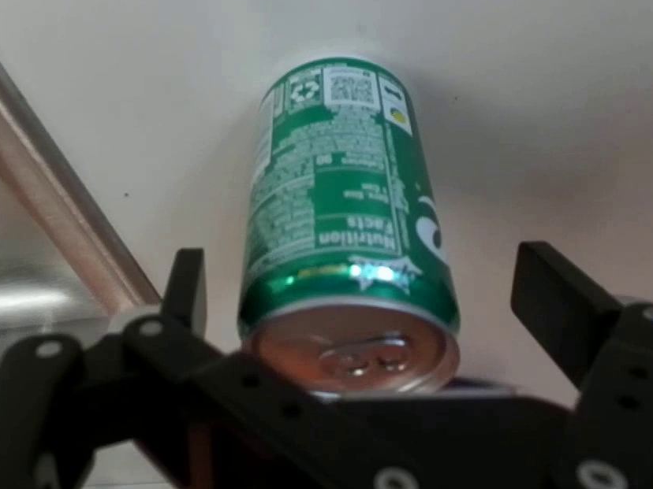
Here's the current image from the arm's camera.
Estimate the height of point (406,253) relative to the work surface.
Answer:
about 3.4 inches
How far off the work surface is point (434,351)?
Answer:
about 4.0 inches
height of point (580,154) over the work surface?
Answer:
about 0.0 inches
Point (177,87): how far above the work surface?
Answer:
about 0.0 inches
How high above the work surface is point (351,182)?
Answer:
about 2.6 inches
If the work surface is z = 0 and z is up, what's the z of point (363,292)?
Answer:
about 3.9 inches
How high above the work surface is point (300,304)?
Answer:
about 4.0 inches
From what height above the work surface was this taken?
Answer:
about 7.0 inches
